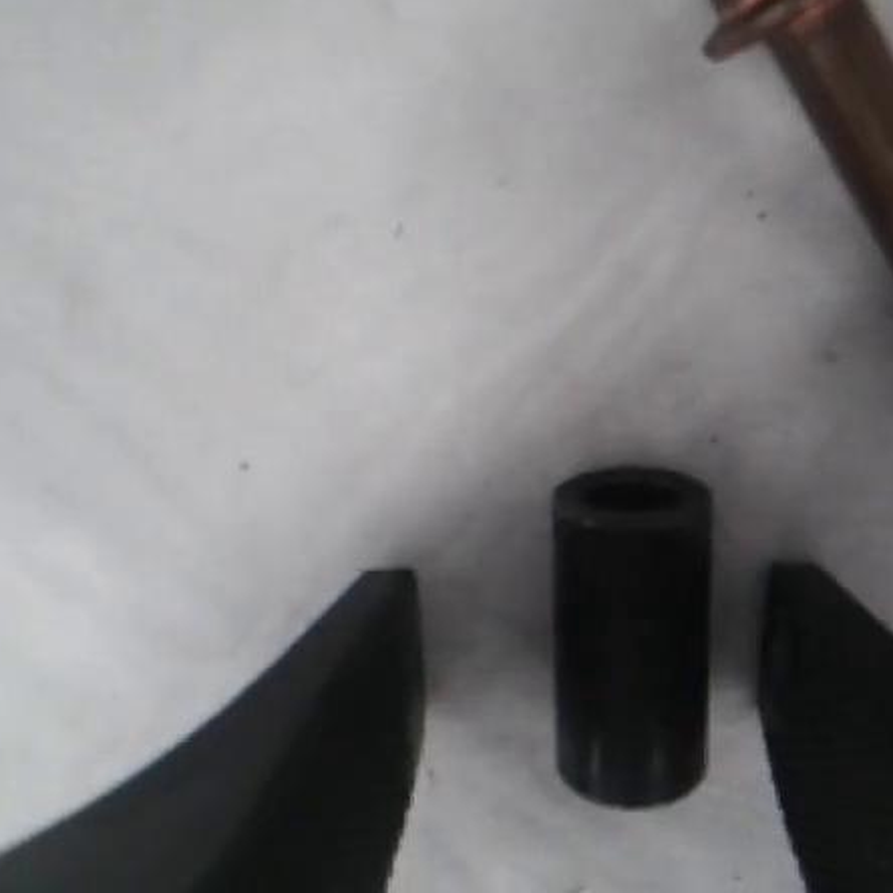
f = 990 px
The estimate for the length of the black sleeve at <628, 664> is 38 mm.
